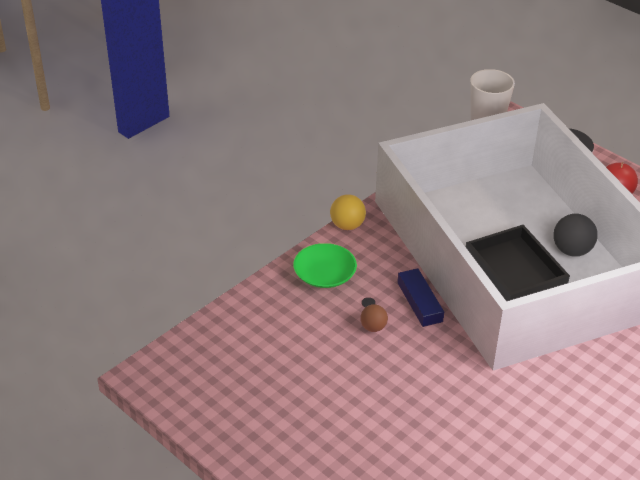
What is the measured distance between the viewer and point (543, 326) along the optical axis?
1575 mm

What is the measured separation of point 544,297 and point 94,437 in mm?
1309

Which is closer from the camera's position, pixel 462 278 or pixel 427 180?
pixel 462 278

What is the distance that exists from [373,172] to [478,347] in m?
1.642

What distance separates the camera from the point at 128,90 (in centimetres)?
323.0

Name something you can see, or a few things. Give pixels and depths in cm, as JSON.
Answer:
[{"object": "ball", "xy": [575, 235], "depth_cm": 172.6}, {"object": "bowl", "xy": [325, 265], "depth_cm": 174.7}]

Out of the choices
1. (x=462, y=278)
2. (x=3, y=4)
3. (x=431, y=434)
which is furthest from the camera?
(x=3, y=4)

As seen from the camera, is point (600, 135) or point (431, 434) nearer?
point (431, 434)

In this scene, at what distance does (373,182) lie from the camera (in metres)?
3.191

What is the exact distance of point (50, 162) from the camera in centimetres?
324.3

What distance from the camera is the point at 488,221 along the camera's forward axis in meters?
1.831

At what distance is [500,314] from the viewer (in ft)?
5.004

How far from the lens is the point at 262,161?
3257 mm

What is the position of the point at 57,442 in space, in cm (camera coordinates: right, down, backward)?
(-57.6, 44.4, -249.5)

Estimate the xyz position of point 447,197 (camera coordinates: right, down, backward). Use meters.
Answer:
(0.210, -0.070, -1.876)

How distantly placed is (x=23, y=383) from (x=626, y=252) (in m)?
1.487

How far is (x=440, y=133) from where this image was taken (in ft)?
5.948

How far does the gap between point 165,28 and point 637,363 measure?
8.353 feet
